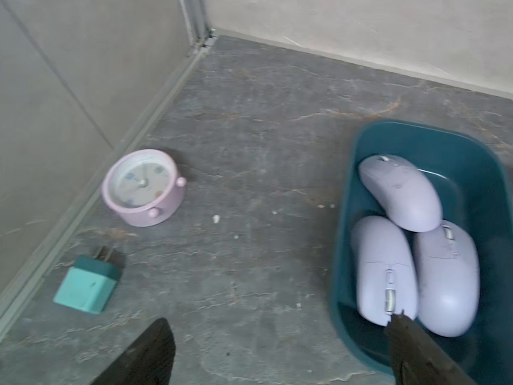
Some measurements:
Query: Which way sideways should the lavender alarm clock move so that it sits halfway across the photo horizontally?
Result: right
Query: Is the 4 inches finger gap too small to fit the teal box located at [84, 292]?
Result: No.
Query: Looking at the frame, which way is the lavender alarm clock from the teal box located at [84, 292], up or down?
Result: up
